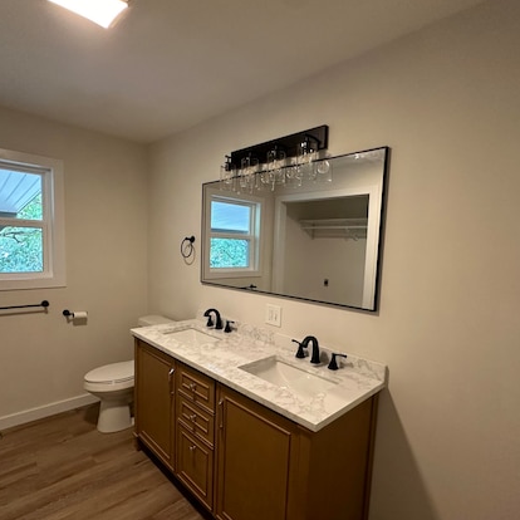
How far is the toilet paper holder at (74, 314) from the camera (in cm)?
281.7
